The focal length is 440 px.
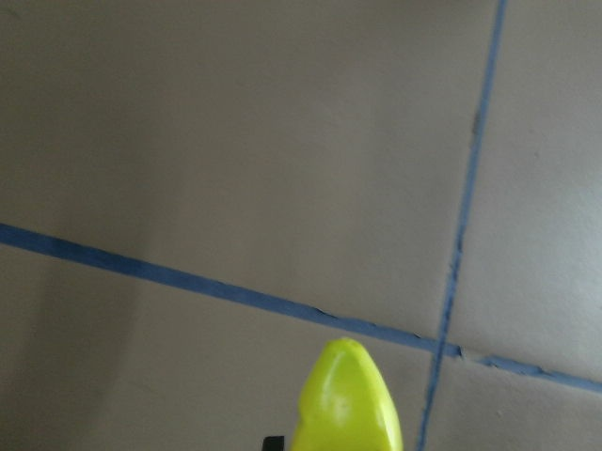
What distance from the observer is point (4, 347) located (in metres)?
0.22

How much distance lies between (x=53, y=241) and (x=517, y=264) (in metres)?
0.34

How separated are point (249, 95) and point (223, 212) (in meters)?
0.08

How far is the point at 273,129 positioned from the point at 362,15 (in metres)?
0.11

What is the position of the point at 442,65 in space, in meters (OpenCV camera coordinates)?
(0.110, -0.127, 0.339)

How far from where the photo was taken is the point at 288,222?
28.6 centimetres

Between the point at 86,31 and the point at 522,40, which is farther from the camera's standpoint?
the point at 522,40

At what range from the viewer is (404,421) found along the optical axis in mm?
313

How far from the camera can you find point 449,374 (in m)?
0.33

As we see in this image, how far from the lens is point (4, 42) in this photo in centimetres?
22.8

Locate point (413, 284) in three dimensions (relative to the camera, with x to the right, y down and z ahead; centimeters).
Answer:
(8.2, 4.1, 32.1)

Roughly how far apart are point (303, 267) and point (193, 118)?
0.12 m

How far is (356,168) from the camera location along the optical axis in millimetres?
307

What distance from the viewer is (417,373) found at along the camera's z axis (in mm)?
320

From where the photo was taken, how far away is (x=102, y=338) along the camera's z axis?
9.51 inches

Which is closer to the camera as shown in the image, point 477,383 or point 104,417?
point 104,417

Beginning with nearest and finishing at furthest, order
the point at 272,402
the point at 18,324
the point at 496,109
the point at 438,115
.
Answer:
1. the point at 18,324
2. the point at 272,402
3. the point at 438,115
4. the point at 496,109

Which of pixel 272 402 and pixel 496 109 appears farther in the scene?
pixel 496 109

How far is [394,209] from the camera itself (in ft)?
1.04

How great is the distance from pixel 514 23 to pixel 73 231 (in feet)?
1.24

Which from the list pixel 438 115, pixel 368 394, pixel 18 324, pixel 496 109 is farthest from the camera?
pixel 496 109

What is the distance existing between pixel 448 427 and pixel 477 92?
0.862 feet

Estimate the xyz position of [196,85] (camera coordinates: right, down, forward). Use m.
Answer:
(-0.064, -0.087, 0.266)
